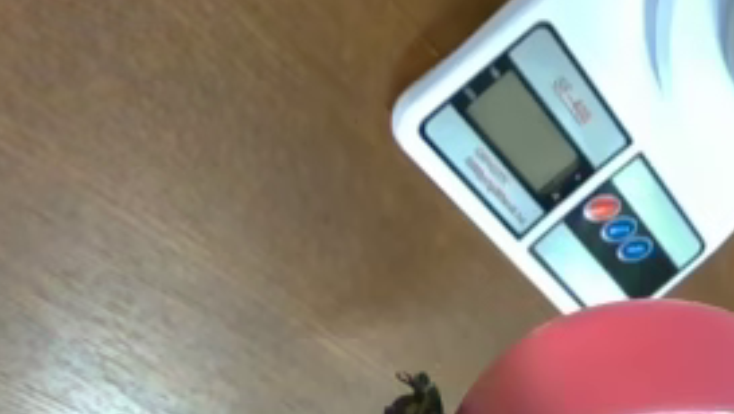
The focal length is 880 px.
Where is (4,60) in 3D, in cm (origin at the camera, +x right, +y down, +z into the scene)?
(-9.5, -3.9, 24.3)

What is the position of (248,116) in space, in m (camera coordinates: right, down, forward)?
(-0.035, -0.028, 0.275)

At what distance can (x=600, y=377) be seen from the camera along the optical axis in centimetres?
8.3

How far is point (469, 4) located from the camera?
28.6cm

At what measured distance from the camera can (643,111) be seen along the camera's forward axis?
1.005 ft

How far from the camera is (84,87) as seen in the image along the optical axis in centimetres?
25.4

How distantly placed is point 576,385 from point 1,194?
0.703 feet

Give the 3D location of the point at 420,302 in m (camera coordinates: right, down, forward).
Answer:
(0.022, 0.036, 0.336)

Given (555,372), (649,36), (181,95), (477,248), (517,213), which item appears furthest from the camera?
(477,248)

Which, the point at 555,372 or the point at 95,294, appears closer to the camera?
the point at 555,372

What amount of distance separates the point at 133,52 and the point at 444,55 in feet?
0.326

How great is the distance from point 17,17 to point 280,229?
0.104 meters

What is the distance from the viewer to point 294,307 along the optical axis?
31.5cm

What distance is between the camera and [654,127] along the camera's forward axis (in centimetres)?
31.1

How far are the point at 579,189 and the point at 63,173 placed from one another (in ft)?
0.569

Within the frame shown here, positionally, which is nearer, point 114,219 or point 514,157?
point 114,219

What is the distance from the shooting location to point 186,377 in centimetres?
31.1

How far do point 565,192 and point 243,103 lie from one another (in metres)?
0.121

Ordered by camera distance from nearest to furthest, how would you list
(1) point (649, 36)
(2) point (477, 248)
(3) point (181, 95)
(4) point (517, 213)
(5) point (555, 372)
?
(5) point (555, 372) → (3) point (181, 95) → (1) point (649, 36) → (4) point (517, 213) → (2) point (477, 248)

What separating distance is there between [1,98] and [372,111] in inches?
4.30

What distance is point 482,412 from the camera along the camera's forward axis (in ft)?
0.286

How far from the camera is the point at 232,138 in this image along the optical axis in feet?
0.908

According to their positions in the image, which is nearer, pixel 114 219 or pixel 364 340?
pixel 114 219
